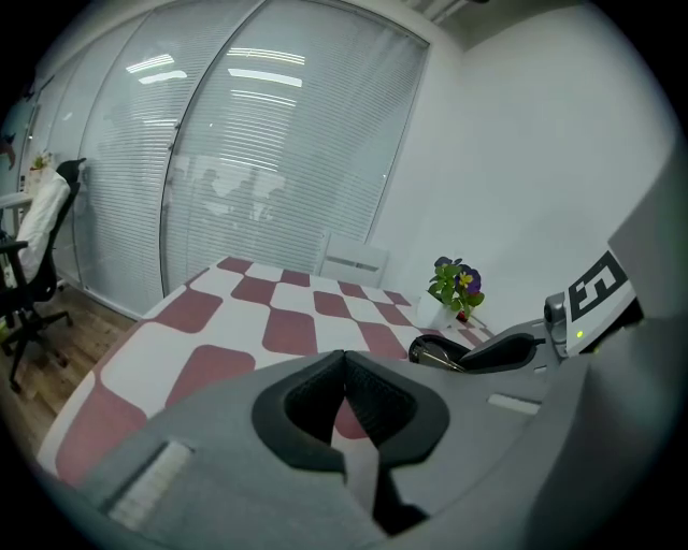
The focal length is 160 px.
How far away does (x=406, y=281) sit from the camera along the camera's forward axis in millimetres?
875

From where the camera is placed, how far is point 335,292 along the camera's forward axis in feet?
1.15

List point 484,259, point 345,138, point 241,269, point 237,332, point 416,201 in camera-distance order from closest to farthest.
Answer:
point 237,332 → point 241,269 → point 484,259 → point 345,138 → point 416,201

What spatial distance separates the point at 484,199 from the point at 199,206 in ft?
4.13

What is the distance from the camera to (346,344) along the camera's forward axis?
8.15 inches

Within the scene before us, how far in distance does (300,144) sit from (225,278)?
0.69m

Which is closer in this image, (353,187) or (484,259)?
(484,259)

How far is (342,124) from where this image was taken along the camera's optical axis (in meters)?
0.60

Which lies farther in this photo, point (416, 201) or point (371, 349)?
point (416, 201)

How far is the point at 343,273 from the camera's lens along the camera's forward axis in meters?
0.80

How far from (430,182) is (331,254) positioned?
0.70 metres

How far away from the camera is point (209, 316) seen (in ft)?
0.54

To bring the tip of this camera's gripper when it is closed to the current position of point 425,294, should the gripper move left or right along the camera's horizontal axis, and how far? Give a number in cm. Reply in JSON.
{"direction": "right", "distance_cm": 17.0}

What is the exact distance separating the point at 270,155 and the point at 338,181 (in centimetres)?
33.3

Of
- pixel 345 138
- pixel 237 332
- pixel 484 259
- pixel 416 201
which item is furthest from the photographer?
pixel 416 201

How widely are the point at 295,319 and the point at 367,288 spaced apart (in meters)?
0.25

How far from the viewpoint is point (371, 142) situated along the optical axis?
66.3cm

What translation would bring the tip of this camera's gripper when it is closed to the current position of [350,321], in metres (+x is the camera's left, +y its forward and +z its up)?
(-0.003, 0.152, -0.026)

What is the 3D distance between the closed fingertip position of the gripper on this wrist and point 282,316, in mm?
146

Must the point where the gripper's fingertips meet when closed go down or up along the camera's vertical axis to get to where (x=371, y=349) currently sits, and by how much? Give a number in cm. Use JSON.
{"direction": "down", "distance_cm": 5.1}

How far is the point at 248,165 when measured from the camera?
1.916 ft

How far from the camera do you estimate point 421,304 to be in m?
0.34

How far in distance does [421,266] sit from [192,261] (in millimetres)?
1184

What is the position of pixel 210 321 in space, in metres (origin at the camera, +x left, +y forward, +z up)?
(0.160, 0.157, -0.057)

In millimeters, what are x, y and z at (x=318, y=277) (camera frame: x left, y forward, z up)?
(63, 398, -9)

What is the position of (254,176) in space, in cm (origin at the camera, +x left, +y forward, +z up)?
(40.3, 60.9, 43.8)

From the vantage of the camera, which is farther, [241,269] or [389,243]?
[389,243]
